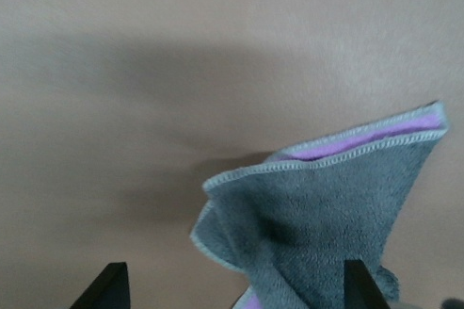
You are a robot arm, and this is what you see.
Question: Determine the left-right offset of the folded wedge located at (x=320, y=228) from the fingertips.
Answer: right: 4.6 cm

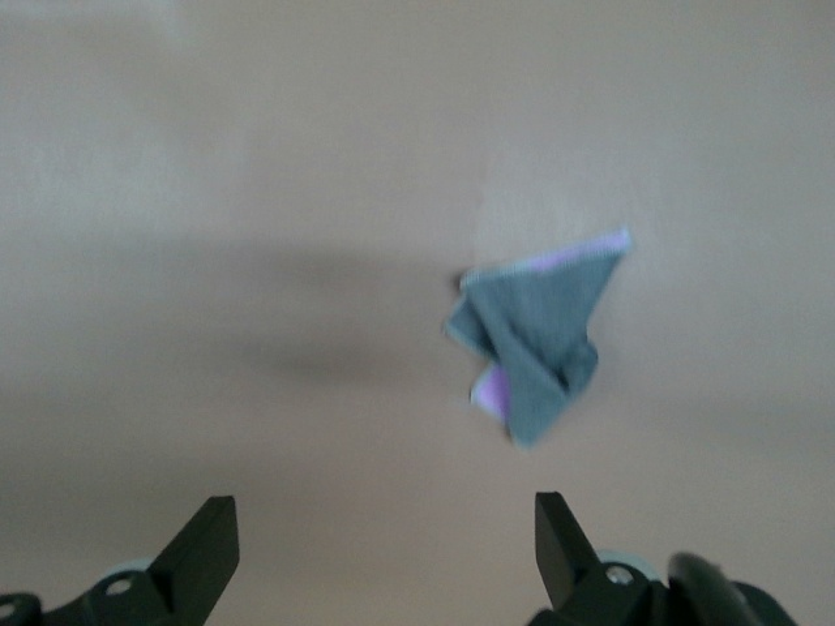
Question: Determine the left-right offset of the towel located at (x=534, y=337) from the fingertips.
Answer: right: 10.7 cm

